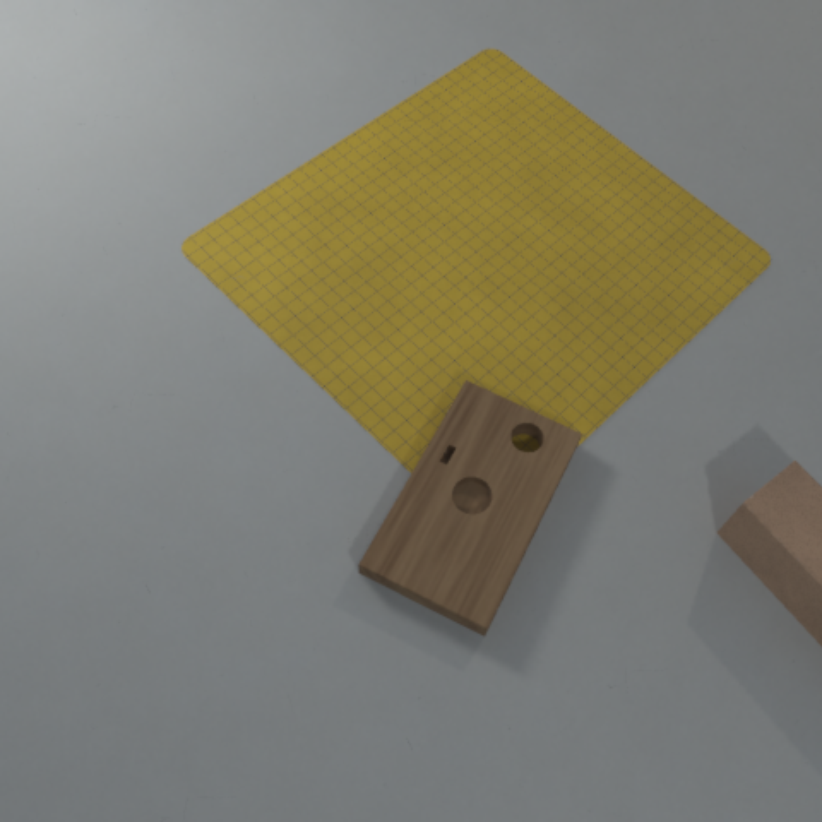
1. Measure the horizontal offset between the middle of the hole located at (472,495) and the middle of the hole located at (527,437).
5 cm
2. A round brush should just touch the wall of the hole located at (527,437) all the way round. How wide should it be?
2 cm
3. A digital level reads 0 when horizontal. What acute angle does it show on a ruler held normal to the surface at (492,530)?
90 degrees
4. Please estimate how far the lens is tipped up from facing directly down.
28 degrees
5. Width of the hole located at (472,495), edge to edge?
2 cm
